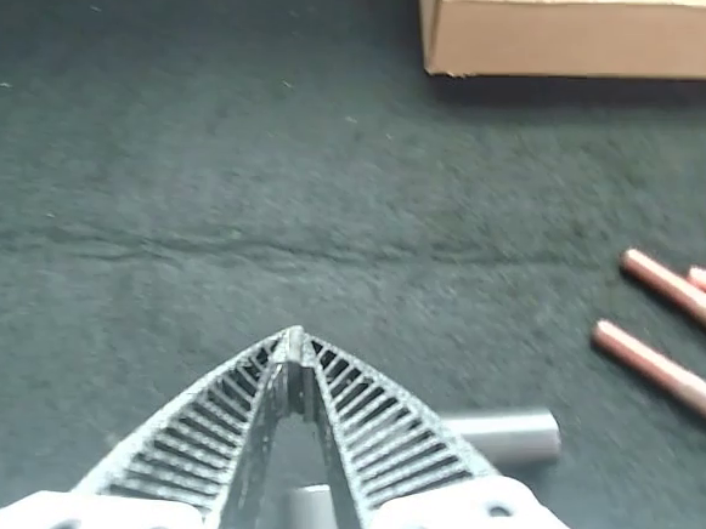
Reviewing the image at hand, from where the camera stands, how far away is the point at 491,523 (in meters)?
0.071

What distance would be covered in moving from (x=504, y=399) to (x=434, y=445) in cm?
9.7

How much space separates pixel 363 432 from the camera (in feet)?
0.310

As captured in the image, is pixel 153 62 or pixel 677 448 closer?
pixel 677 448

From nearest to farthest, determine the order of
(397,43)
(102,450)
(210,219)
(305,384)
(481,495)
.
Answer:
1. (481,495)
2. (305,384)
3. (102,450)
4. (210,219)
5. (397,43)

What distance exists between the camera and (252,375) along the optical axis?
112 millimetres

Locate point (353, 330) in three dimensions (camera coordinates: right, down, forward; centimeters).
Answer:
(0.0, 2.3, 18.8)

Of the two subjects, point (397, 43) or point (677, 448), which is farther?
point (397, 43)

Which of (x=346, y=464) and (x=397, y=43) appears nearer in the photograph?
(x=346, y=464)

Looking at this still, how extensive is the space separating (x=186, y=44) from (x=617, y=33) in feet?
0.612

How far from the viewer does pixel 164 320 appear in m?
0.188

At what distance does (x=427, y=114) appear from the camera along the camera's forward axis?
0.773 feet

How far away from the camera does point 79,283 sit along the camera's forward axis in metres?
0.194

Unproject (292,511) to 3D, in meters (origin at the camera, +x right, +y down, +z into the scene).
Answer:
(-0.017, 0.069, 0.156)

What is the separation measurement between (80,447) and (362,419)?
113 millimetres

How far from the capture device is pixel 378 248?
0.669 ft

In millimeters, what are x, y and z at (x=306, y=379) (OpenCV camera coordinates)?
(-10, 24, 117)

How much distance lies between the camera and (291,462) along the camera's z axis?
0.552 ft

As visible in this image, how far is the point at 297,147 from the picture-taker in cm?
22.6

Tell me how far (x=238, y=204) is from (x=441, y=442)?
0.144m

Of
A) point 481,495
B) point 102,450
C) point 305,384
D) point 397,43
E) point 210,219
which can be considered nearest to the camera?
point 481,495

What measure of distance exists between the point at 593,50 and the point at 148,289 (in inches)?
7.95

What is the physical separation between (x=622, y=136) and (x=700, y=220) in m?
0.046
